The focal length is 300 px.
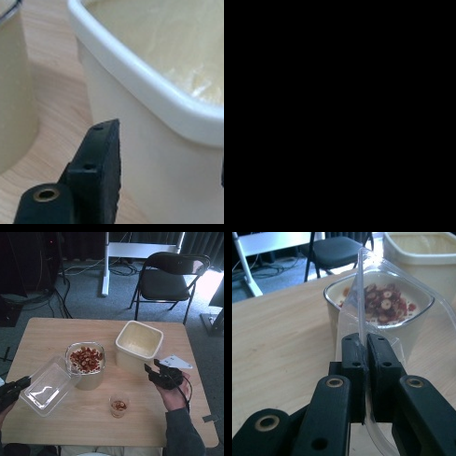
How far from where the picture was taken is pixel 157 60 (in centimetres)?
29.0

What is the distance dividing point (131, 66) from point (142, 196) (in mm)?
121

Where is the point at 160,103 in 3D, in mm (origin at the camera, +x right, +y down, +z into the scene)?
(23, -4, 140)

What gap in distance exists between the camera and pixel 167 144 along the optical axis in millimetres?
163

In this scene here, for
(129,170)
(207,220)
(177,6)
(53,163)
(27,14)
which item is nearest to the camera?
(207,220)

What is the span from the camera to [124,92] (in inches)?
7.42

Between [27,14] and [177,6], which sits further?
[27,14]

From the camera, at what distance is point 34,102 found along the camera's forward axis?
0.307 meters

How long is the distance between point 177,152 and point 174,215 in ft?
0.203

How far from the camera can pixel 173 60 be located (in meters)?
0.300

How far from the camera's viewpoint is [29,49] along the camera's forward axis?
0.444 metres

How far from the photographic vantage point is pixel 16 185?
0.904 feet

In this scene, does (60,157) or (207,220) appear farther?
(60,157)

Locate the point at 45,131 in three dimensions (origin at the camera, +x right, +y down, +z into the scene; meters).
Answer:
(-0.069, 0.021, 0.324)

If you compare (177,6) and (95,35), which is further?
(177,6)

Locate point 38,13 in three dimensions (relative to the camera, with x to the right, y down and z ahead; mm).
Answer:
(-120, -163, 527)

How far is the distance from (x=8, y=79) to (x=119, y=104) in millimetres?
98

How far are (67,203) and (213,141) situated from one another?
8.2cm

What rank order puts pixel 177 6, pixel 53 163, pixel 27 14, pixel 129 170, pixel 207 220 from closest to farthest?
pixel 207 220 < pixel 129 170 < pixel 177 6 < pixel 53 163 < pixel 27 14

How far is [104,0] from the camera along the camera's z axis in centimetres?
22.7

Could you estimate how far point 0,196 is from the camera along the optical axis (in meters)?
0.268

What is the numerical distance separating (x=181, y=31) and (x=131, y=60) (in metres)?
0.151

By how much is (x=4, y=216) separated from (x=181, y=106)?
0.193 meters
